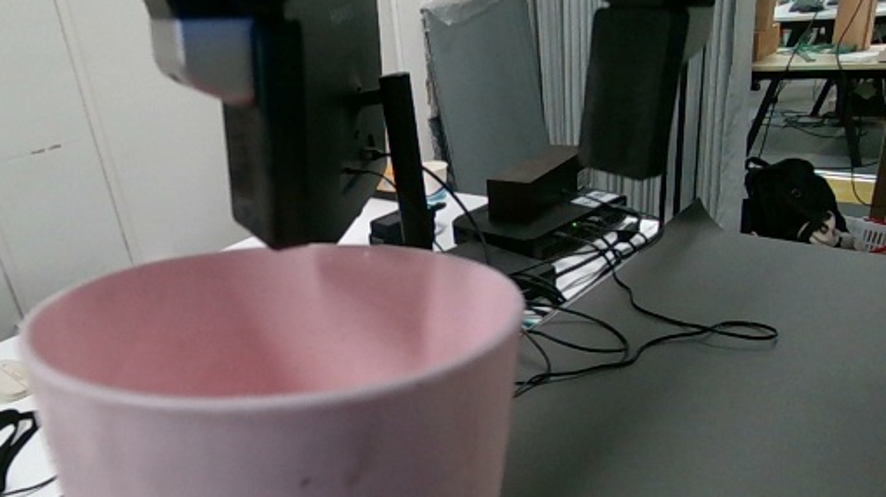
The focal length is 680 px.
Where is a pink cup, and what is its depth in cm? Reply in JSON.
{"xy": [278, 424], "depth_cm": 8.2}
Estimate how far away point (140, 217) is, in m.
2.37
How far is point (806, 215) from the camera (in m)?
2.22
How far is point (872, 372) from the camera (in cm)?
70.0
